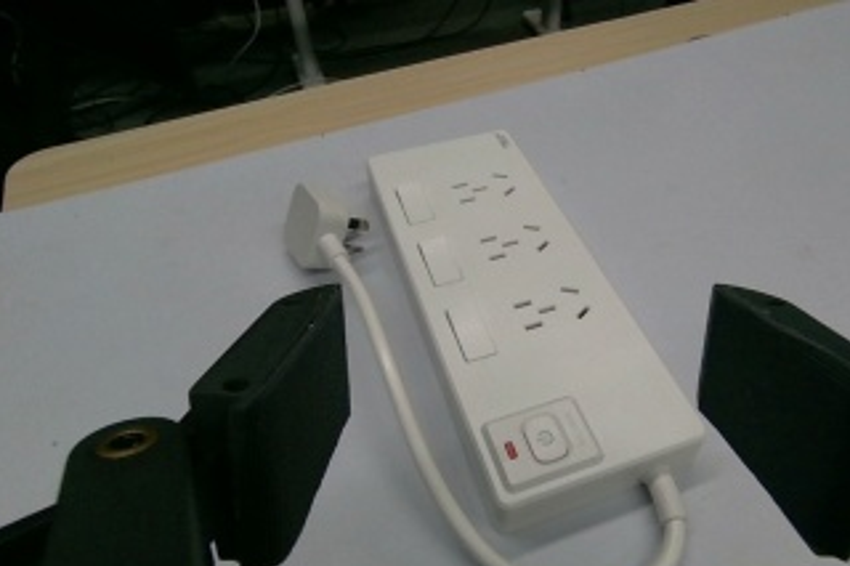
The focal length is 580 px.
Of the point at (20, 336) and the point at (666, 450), the point at (20, 336) is lower.
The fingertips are 13.2 centimetres off the work surface.
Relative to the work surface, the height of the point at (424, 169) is 2.3 centimetres.
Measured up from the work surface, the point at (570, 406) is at 2.6 centimetres.
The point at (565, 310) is 2.4 centimetres above the work surface.
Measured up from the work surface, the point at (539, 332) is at 2.4 centimetres.
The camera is 22.1 centimetres above the work surface.
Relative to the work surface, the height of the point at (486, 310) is 2.4 centimetres.
